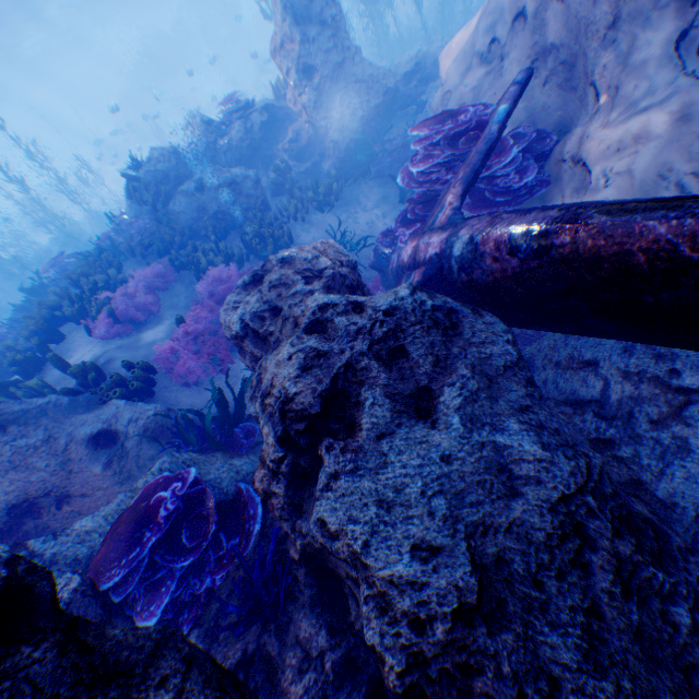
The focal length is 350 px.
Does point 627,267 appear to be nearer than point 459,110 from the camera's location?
Yes

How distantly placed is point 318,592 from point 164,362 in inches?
219

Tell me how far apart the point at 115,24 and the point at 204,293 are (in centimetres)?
6223

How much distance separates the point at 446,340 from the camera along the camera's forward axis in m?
2.66

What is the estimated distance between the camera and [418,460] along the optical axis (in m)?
2.06

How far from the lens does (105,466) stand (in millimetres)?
5023

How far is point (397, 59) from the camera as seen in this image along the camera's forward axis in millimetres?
18406

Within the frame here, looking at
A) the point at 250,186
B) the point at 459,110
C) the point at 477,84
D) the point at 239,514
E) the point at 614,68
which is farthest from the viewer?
the point at 250,186

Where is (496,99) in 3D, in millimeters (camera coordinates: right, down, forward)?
(2630, -4468, 6258)

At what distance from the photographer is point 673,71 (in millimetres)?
3783

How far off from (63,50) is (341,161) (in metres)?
56.7

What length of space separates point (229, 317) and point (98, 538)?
8.18ft

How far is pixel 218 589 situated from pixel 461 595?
8.59 ft

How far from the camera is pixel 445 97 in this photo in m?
7.98

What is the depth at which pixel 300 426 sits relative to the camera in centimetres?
247

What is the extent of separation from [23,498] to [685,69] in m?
9.37

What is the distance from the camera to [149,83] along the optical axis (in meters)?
36.8

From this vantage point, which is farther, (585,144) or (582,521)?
(585,144)

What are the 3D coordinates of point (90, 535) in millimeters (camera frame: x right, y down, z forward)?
(-2483, 1783, 3346)

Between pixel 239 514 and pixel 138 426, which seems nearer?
pixel 239 514

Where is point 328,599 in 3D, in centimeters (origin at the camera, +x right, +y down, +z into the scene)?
(-16, 187, 262)

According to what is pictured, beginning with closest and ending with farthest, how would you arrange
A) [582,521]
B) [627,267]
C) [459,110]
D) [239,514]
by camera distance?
[627,267] < [582,521] < [239,514] < [459,110]

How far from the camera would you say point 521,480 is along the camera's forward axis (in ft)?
6.47
